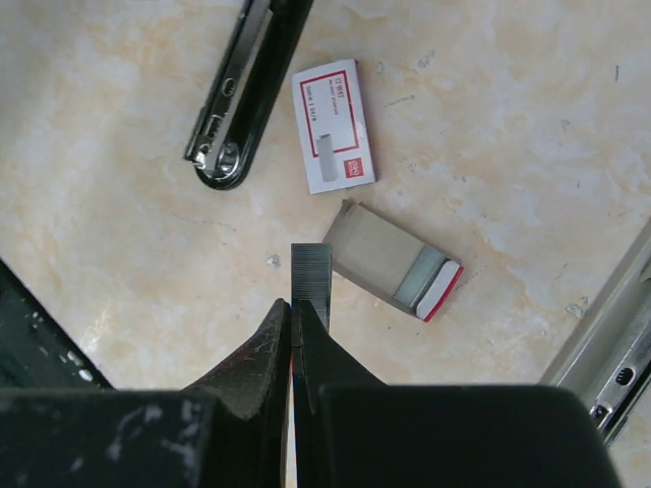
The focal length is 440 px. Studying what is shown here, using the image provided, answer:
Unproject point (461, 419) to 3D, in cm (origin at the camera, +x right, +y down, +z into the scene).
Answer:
(1.0, 1.3, 3.3)

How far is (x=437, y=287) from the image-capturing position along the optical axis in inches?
9.58

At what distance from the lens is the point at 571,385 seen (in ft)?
0.755

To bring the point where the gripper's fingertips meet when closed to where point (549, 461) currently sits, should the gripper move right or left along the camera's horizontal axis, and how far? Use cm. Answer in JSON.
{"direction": "right", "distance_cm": 2.6}

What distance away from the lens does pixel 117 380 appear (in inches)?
12.67

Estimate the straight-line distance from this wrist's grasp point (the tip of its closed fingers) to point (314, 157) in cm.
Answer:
12.5

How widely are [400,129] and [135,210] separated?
0.611 ft

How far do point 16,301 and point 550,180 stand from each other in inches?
15.21

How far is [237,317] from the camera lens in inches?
11.37

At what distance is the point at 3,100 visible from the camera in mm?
322

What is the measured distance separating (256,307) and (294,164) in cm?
9.5

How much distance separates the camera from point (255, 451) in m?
0.050

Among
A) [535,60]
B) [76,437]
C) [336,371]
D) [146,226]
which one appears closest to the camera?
[76,437]

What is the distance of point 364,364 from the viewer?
26.9 cm

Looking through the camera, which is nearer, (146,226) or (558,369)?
(558,369)

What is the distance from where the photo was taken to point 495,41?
231 mm

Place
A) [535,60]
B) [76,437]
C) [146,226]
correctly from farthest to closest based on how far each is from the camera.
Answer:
1. [146,226]
2. [535,60]
3. [76,437]

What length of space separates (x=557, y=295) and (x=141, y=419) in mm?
246

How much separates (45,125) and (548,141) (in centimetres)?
33.5

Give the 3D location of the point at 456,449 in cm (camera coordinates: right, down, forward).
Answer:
(0.9, 1.5, 3.1)

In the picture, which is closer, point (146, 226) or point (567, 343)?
point (567, 343)

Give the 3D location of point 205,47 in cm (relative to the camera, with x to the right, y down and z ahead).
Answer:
(-7.5, -12.4, 27.3)

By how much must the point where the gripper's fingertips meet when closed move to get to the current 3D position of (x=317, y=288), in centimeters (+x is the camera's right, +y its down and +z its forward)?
(0.8, -0.8, -0.9)

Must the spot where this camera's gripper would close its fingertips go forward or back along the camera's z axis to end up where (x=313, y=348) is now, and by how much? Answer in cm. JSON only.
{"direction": "back", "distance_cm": 5.0}

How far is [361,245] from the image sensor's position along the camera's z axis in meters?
0.259

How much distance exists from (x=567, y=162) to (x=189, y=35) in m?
0.233

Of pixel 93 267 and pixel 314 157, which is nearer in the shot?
pixel 314 157
